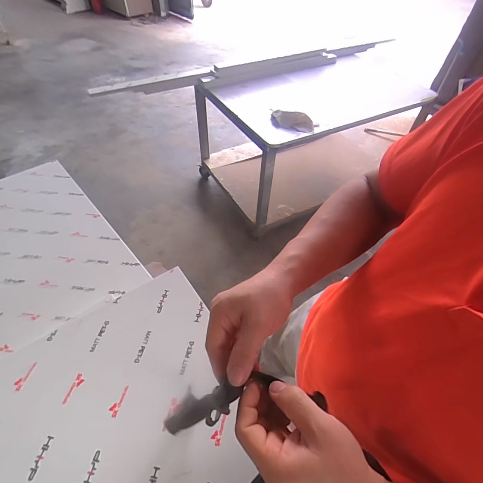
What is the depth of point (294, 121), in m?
1.299
